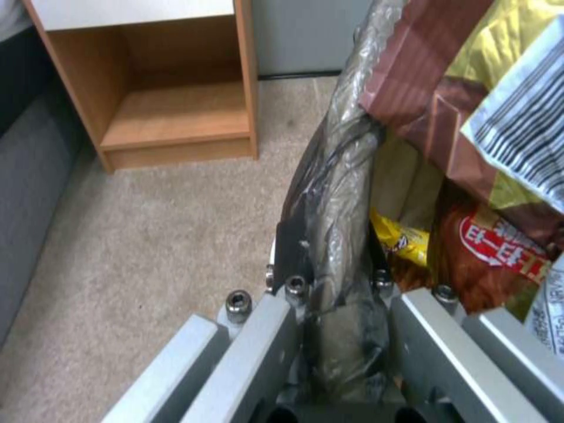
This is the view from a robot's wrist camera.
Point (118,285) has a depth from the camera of 56.8 centimetres.
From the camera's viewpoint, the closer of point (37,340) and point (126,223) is point (37,340).
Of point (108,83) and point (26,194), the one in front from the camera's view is point (26,194).
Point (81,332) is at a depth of 51.8 centimetres.
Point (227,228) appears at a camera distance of 63.4 centimetres.
